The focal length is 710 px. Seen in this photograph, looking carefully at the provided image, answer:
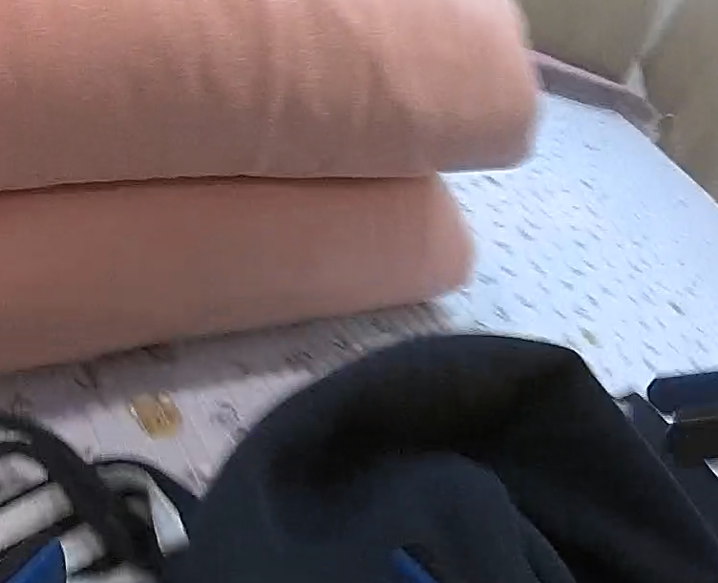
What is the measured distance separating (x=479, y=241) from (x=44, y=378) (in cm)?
37.8

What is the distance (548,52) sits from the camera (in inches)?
50.10

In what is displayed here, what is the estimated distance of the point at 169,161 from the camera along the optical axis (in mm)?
241

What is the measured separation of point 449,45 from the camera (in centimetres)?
30.6

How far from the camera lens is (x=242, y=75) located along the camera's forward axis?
23.7 centimetres

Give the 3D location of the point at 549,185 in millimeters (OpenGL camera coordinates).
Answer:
(211, 118, -764)

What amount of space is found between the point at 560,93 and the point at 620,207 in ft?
1.50

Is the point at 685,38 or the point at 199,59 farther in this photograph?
the point at 685,38

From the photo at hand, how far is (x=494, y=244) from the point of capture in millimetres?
571

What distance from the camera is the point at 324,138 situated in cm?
27.5

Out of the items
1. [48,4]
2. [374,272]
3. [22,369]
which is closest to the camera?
[48,4]

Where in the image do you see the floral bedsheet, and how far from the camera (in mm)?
(613, 240), 728 mm

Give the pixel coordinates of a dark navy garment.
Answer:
(422, 469)

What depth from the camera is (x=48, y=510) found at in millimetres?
188

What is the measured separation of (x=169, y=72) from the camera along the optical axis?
0.716ft

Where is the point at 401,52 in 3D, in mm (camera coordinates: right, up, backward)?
(20, 99, -286)

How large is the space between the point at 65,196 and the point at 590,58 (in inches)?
52.44

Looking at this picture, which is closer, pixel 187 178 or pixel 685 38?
pixel 187 178

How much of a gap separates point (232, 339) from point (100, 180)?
117 millimetres
